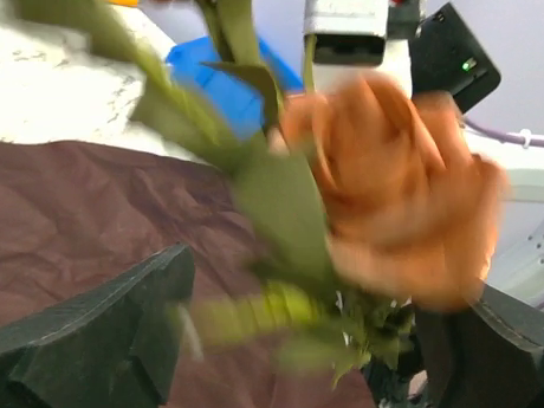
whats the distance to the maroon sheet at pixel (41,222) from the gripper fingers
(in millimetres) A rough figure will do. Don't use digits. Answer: four hundred thirty-two millimetres
